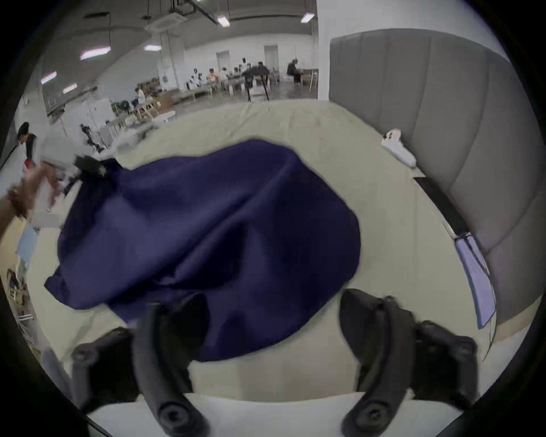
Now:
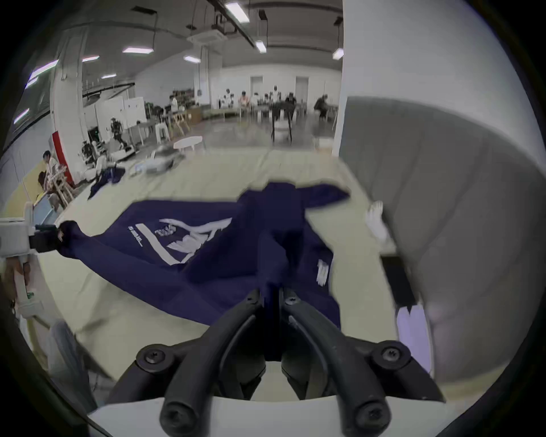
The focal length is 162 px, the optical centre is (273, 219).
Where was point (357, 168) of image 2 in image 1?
[355, 105]
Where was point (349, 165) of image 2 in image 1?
[344, 106]
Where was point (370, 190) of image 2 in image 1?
[377, 124]
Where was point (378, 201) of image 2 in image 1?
[393, 129]
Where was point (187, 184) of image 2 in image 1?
[163, 144]
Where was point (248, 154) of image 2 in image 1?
[230, 109]
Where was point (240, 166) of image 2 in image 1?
[222, 117]
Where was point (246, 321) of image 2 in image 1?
on the gripper
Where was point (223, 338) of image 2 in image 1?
on the gripper
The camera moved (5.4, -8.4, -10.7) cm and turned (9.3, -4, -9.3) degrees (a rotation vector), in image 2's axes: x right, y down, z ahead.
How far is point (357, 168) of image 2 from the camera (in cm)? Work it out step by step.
In image 1: (355, 105)
Lens distortion: too large to triangulate
Estimated depth ≈ 61.5 cm
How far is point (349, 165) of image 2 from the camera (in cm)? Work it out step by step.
In image 1: (344, 106)
Lens distortion: too large to triangulate
Estimated depth ≈ 70.7 cm
